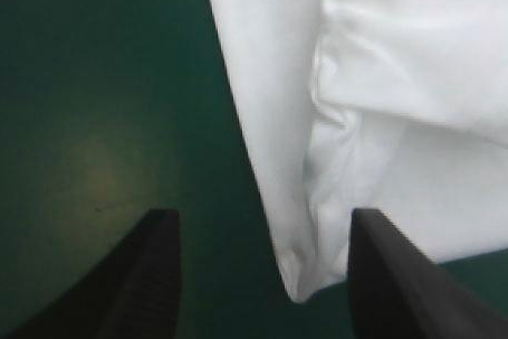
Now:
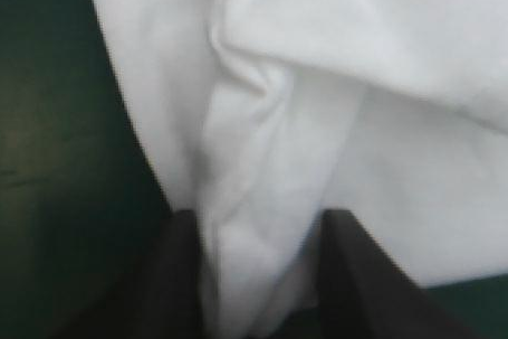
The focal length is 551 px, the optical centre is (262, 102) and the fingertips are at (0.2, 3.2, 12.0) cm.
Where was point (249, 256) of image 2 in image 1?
[336, 225]
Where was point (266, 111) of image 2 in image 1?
[346, 137]
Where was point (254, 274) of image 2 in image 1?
[338, 236]
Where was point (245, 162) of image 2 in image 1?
[333, 167]
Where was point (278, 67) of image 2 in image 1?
[352, 112]
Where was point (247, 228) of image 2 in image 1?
[335, 207]
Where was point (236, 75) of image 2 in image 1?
[327, 117]
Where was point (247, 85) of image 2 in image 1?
[334, 122]
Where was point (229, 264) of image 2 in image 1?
[324, 229]
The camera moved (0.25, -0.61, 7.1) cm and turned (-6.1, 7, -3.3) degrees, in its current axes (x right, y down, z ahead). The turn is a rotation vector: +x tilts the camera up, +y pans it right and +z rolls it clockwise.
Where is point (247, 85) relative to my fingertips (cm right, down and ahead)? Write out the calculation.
Same point in image 1: (334, 122)
Lens distortion: too large to triangulate
Depth by eye ≈ 10.4 cm
Right of the camera = (x - centre x) × depth / focal length = (247 - 262) × 10.4 / 551 = -0.3 cm
Down from the camera = (y - centre y) × depth / focal length = (85 - 102) × 10.4 / 551 = -0.3 cm
Offset = (right, down, depth) - fingertips = (-0.3, -0.3, 10.4) - (0.2, 3.2, 12.0) = (-0.5, -3.5, -1.6) cm
Between the fingers? no
